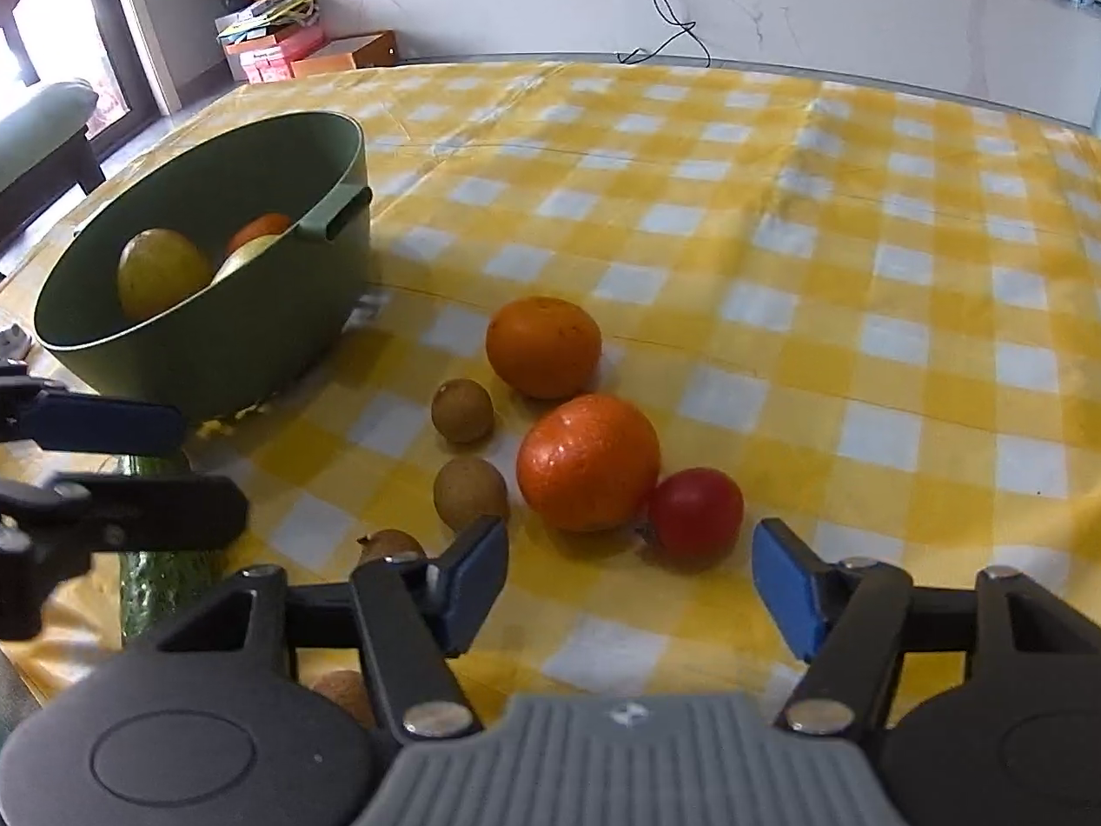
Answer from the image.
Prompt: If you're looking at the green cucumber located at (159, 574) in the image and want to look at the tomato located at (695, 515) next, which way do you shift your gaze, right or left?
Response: Right.

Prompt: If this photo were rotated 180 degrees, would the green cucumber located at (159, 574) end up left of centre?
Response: No.

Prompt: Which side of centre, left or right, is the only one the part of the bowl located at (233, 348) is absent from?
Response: Right.

